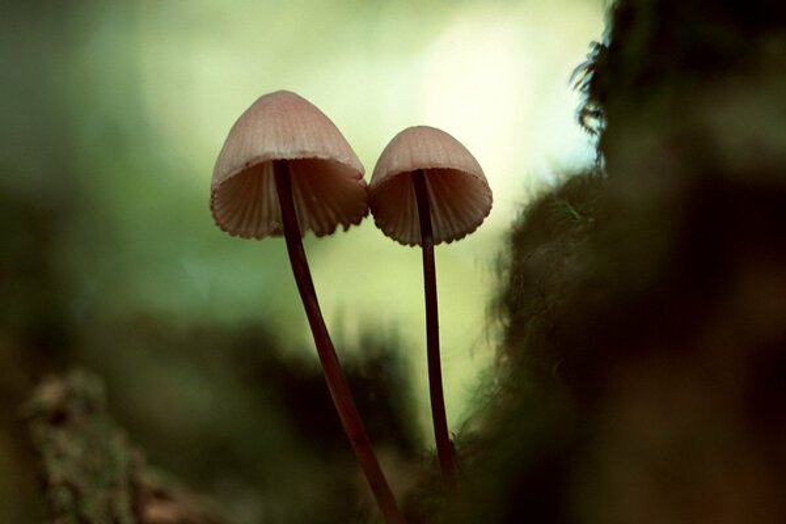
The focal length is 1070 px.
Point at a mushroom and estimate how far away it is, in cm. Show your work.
Position in the image: (429, 218)
Opposite edges: (423, 126), (449, 490)
Size in pixels = sqrt((449 - 423)**2 + (490 - 126)**2) = 365 px
True size ~ 5.6 cm
Depth = focal length * true size / size in pixels = 1070 * 5.6 / 365 = 16.4 cm
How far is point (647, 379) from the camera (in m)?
0.108
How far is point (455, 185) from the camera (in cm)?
16.8
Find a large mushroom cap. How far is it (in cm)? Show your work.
Position in the image: (307, 167)
Opposite edges: (214, 168), (362, 174)
Size in pixels = sqrt((362 - 214)**2 + (174 - 168)**2) = 148 px
True size ~ 2.3 cm
Depth = focal length * true size / size in pixels = 1070 * 2.3 / 148 = 16.6 cm
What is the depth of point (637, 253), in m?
0.111
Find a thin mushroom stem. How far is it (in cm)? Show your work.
Position in the image: (434, 339)
Opposite edges: (418, 169), (452, 494)
Size in pixels = sqrt((452 - 418)**2 + (494 - 169)**2) = 327 px
True size ~ 4.5 cm
Depth = focal length * true size / size in pixels = 1070 * 4.5 / 327 = 14.7 cm
